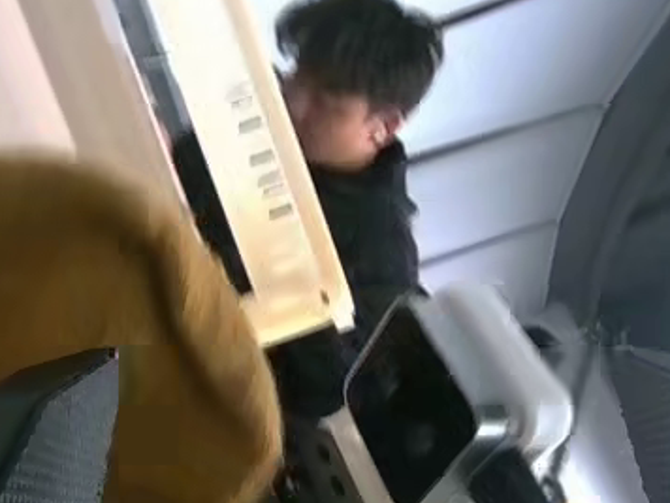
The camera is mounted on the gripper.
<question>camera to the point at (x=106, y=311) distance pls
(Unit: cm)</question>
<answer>10.9 cm.</answer>
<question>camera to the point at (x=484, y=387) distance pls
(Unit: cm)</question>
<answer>16.1 cm.</answer>
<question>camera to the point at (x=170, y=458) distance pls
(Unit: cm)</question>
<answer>11.4 cm.</answer>
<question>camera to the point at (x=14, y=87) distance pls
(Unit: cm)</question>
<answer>30.5 cm.</answer>
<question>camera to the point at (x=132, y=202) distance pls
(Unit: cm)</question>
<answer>10.7 cm.</answer>
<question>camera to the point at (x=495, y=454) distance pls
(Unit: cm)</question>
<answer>16.1 cm.</answer>
